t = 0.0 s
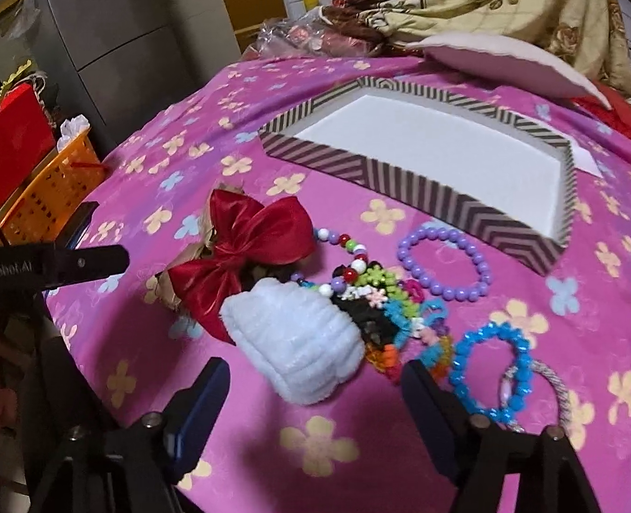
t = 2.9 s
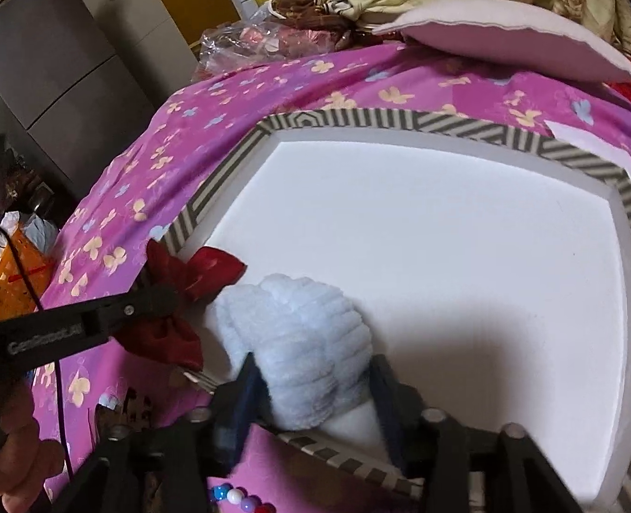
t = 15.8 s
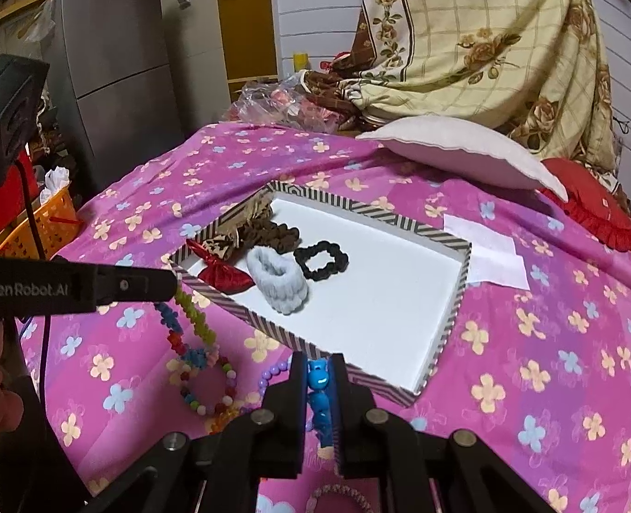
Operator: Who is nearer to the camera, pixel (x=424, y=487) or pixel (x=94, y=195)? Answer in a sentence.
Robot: Pixel (x=424, y=487) is nearer.
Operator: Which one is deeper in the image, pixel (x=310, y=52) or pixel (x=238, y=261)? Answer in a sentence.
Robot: Pixel (x=310, y=52) is farther.
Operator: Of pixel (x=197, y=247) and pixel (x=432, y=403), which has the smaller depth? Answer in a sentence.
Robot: Pixel (x=432, y=403) is closest.
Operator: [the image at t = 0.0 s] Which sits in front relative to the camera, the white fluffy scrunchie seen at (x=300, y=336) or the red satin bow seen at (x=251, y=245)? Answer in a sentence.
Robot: That would be the white fluffy scrunchie.
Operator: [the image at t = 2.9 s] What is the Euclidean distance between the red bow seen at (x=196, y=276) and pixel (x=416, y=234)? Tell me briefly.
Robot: Roughly 14.7 cm in a straight line.
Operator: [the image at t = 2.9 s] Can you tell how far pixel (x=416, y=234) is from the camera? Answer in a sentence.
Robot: The depth is 17.1 cm.
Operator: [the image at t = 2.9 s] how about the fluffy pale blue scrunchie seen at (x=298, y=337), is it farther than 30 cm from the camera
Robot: No.
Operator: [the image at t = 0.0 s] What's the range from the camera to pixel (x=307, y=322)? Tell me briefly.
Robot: About 14.5 cm.
